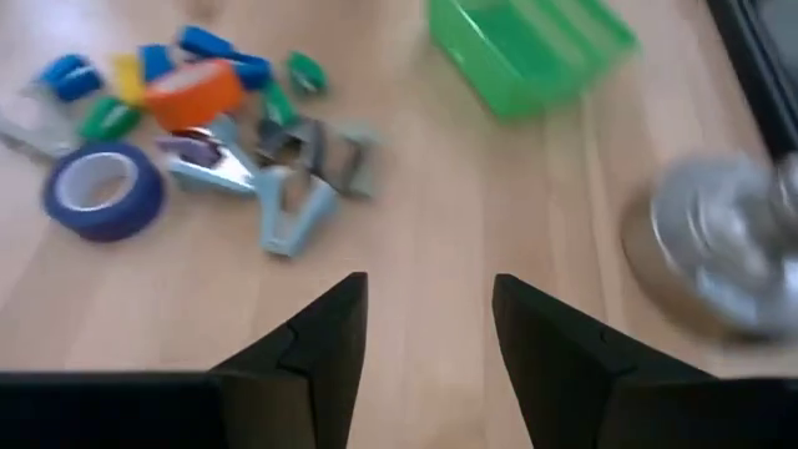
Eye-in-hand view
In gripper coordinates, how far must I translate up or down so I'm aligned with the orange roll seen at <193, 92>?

Up by 1.8 in.

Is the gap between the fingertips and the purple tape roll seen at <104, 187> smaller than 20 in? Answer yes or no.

Yes.

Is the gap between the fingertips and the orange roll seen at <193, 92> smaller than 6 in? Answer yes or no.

No.

